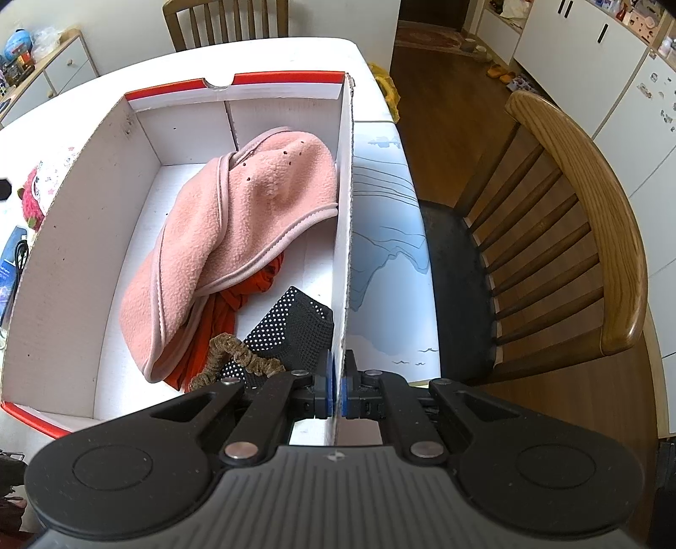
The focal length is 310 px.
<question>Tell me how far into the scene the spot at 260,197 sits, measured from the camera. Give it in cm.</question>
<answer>20.0cm from the camera.</answer>
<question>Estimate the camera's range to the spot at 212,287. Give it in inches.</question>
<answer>7.5in or so.</answer>
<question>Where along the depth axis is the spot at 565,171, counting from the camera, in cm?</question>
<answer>About 37.8cm.</answer>
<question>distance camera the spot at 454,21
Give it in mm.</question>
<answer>That's 2007mm.</answer>
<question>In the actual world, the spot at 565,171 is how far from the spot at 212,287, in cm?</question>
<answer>It's about 50.9cm.</answer>
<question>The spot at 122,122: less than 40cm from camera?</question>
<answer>Yep.</answer>
